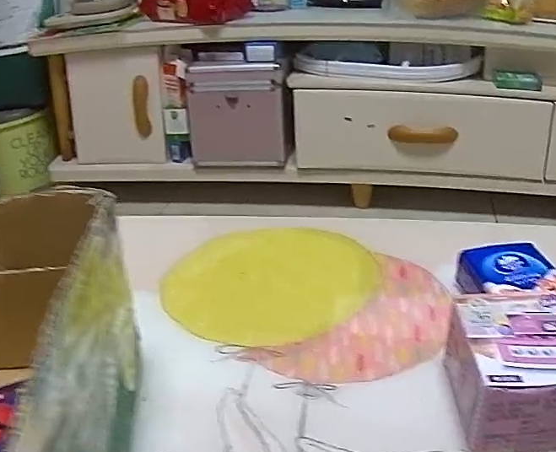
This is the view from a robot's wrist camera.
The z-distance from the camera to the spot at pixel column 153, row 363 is 0.31 meters.
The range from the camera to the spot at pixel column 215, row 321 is 0.34 meters.
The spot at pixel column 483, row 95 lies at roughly 1.11 meters from the camera.
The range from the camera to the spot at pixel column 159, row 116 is 1.24 meters.
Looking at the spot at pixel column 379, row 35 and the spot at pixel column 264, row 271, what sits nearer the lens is the spot at pixel column 264, row 271.
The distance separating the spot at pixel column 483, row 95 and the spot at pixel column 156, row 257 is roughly 0.88 meters.
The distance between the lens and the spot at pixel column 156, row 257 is 0.40 meters.
